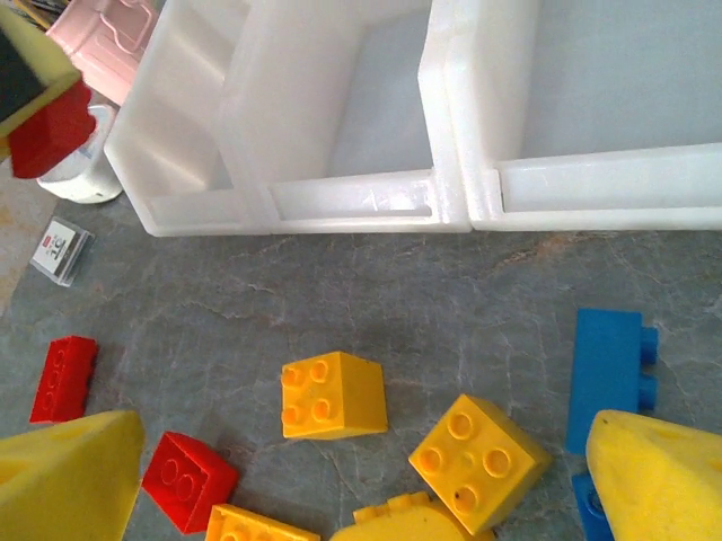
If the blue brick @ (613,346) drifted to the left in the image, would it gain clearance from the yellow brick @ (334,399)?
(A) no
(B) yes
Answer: (A) no
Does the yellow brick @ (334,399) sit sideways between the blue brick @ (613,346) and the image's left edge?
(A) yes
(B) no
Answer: (A) yes
